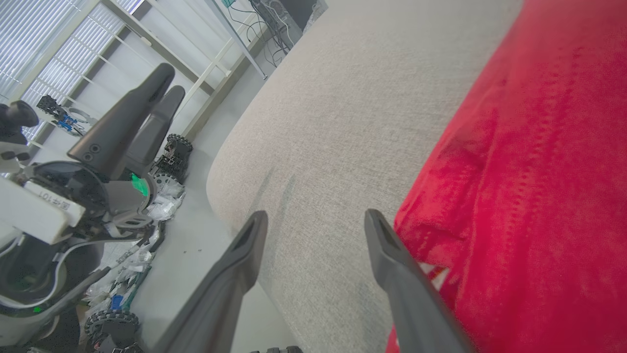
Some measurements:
So how far away from us is the point at (461, 58) in this picture in centimetres?
Answer: 15.9 cm
depth of the point at (113, 226)
Measure in centimetres.
Answer: 13.3 cm
Which has the lower depth value, the point at (460, 35) or the point at (99, 164)?
Answer: the point at (99, 164)
I need to know if the point at (85, 209) is closer than 8 cm to the camera. (Y/N)
Answer: N
More than 6 cm between the camera and the point at (74, 226)? (Y/N)
Answer: Y
the depth at the point at (289, 28) in centimetres?
Answer: 138.5 cm
